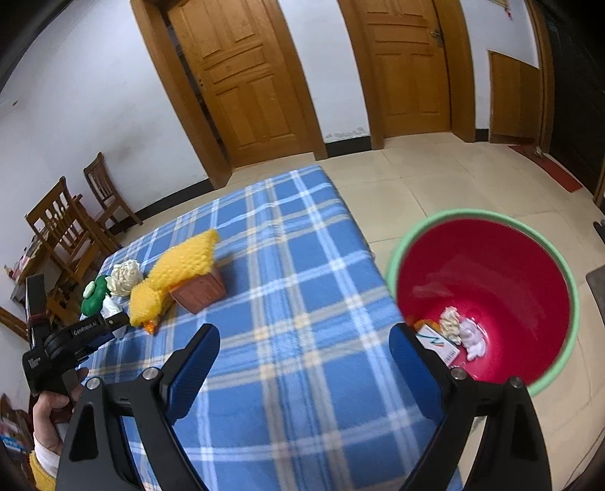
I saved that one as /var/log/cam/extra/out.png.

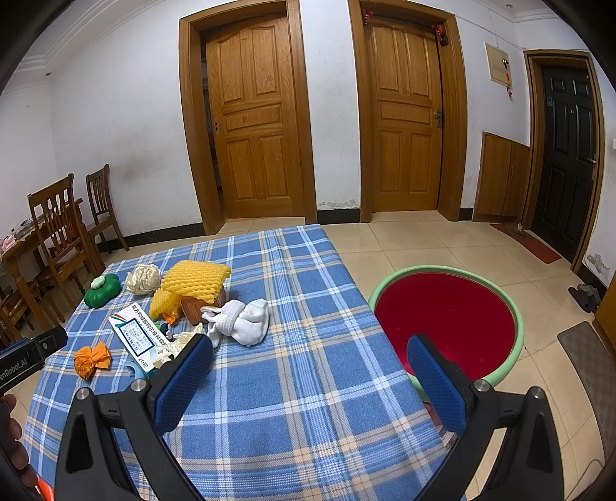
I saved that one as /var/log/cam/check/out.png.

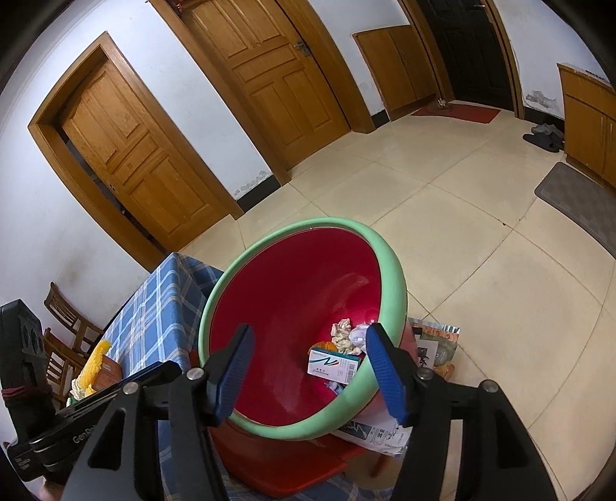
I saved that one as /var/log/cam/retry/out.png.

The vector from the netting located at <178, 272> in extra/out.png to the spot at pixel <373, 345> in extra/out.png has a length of 183 mm.
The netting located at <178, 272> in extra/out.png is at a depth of 197 mm.
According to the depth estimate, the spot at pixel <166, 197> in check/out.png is 1741 mm from the camera.
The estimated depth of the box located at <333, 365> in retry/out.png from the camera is 377 mm.
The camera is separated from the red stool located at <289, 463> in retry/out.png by 212 mm.
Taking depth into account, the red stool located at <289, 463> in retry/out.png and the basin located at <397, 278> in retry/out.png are 248 mm apart.
